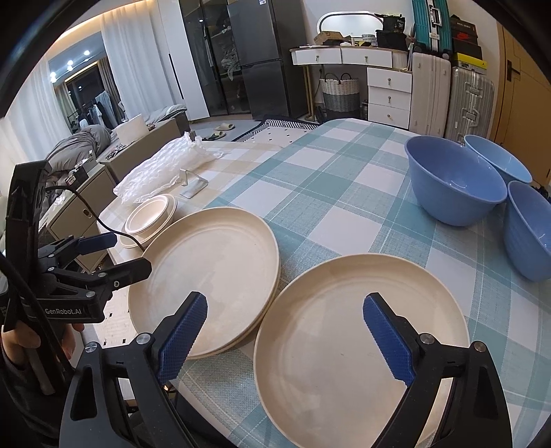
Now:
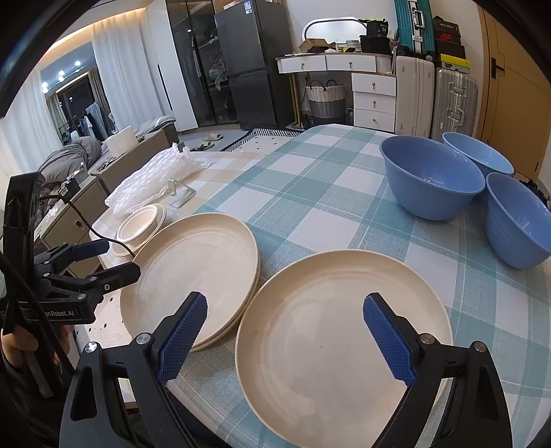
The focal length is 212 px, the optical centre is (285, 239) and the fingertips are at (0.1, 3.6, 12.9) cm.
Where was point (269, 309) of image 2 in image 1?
[290, 313]
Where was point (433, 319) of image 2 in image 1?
[453, 330]
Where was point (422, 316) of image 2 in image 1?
[443, 326]
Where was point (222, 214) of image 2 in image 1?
[237, 209]
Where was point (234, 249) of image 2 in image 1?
[250, 246]
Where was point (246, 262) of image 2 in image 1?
[265, 261]
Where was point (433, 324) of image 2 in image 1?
[452, 334]
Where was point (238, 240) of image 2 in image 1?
[255, 236]
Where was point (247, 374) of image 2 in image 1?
[264, 380]
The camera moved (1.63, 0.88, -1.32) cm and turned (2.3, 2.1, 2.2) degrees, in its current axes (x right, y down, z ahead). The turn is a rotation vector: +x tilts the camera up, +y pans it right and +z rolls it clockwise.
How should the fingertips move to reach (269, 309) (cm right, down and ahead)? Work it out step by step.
Match in image 1: (290, 313)
Lens distortion: small
Corrected for the turn = (290, 313) rotated by (-2.3, -2.1, -2.2) degrees = (285, 323)
Shift in x = 285 - 269 = 16 px
Pixels from centre = 285 - 285 = 0 px
Depth = (focal length * move right - pixels from centre * move ahead) / shift = (212 * 1.63 - 0 * (-1.32)) / 16 = (345.56 - 0) / 16 = 345.56 / 16 = 21.6 cm
Right of the camera: about -1.7 cm
Down from the camera: about 7.4 cm
Offset = (right, down, depth) - fingertips = (-1.7, 7.4, 21.6) - (0.1, 3.6, 12.9) = (-1.8, 3.8, 8.7) cm
Between the fingers? no
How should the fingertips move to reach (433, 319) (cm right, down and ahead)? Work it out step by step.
Match in image 1: (453, 330)
Lens distortion: too large to triangulate
Depth by eye: about 15.8 cm
Right of the camera: about 14.4 cm
Down from the camera: about 7.9 cm
Offset = (right, down, depth) - fingertips = (14.4, 7.9, 15.8) - (0.1, 3.6, 12.9) = (14.3, 4.3, 2.9) cm
Between the fingers? no
